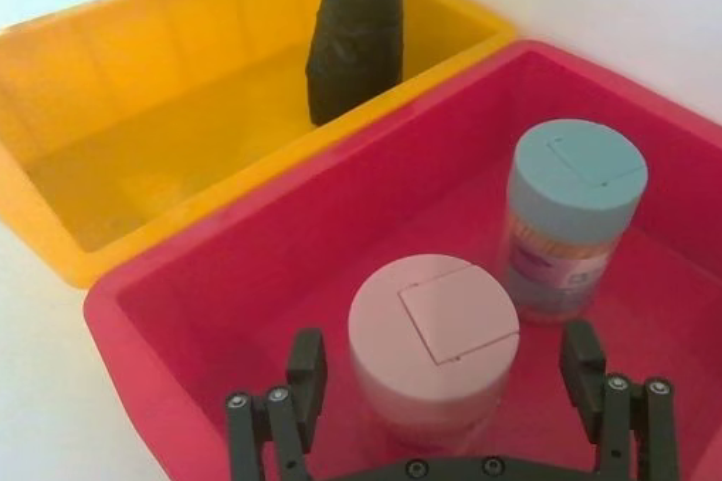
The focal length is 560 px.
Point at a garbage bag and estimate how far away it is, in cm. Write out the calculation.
Location: (356, 41)
Edges: (319, 9), (402, 11)
Span in pixels = √((402 - 319)² + (11 - 9)²) = 83 px
Actual span ≈ 4.2 cm
Depth = focal length × actual span / span in pixels = 560 × 4.2 / 83 = 28.3 cm
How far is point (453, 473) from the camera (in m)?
0.114
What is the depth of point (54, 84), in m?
0.293
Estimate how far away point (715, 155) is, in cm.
23.4
